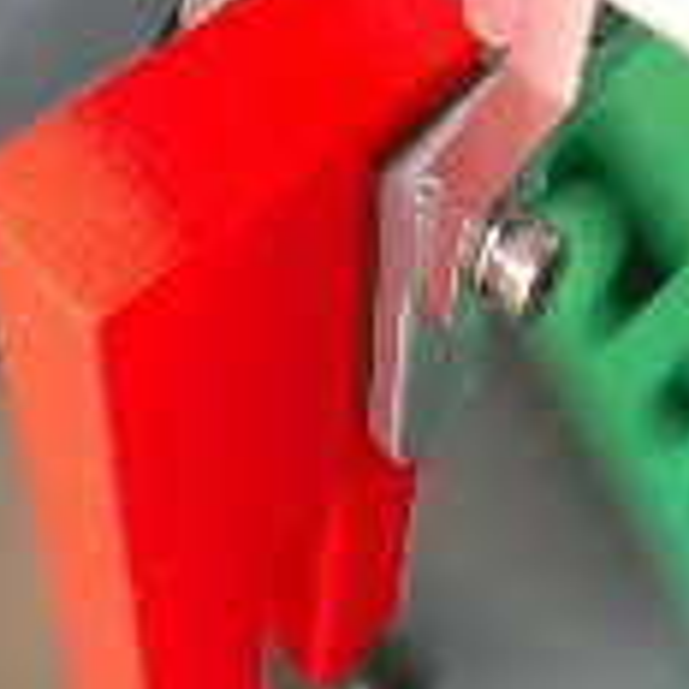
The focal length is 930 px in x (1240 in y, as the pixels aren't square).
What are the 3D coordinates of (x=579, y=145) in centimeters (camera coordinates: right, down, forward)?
(9.4, -5.9, 38.8)

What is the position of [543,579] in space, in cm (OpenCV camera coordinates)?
(8.7, 7.7, 40.3)

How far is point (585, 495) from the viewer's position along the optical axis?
1.322 ft

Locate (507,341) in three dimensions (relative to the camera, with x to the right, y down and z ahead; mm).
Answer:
(74, 0, 427)

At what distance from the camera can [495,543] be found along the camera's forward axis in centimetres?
41.3

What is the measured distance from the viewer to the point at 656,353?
1.167 ft

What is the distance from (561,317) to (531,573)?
0.090 meters

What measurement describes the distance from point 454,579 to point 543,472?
5.3cm

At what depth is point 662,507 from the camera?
0.345 meters

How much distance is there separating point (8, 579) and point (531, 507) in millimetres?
287

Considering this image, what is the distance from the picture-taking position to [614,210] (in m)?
0.378

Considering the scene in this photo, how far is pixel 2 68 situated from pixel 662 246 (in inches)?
13.32

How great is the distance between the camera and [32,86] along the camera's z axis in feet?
1.649

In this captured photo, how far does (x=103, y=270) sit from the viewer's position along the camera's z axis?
97 mm

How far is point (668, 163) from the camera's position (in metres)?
0.367

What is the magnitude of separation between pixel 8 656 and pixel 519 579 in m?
0.281

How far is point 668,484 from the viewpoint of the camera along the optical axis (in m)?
0.346
